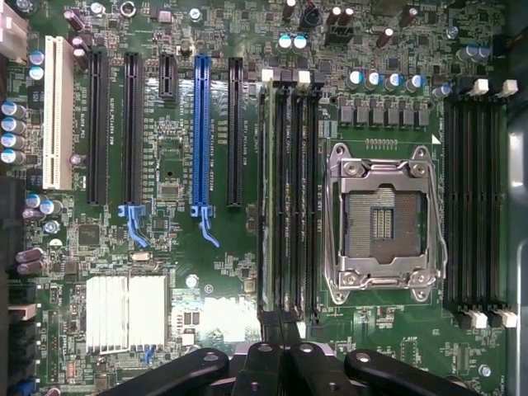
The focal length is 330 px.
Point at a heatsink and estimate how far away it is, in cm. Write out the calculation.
Pixel: (125, 308)
Opposite edges: (87, 314), (167, 314)
Apparent size = 167 - 87 = 80 px
Real size: about 4.5 cm
Depth = focal length * real size / apparent size = 330 * 4.5 / 80 = 18.6 cm
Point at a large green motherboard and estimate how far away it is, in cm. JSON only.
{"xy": [211, 293], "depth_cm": 20.2}
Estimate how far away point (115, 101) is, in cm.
19.7
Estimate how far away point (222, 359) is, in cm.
9.1
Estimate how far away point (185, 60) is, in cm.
20.2
